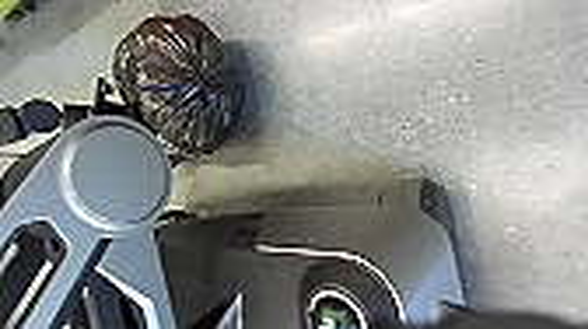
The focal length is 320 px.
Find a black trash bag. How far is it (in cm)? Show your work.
Location: (180, 82)
Opposite edges: (132, 32), (228, 128)
Span in the image = sqrt((228 - 132)**2 + (128 - 32)**2) = 136 px
Actual span ~ 23.0 cm
Depth = focal length * actual span / span in the image = 320 * 23.0 / 136 = 54.1 cm
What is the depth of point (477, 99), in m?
0.429
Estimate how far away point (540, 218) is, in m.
0.405
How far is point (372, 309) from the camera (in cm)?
25.0
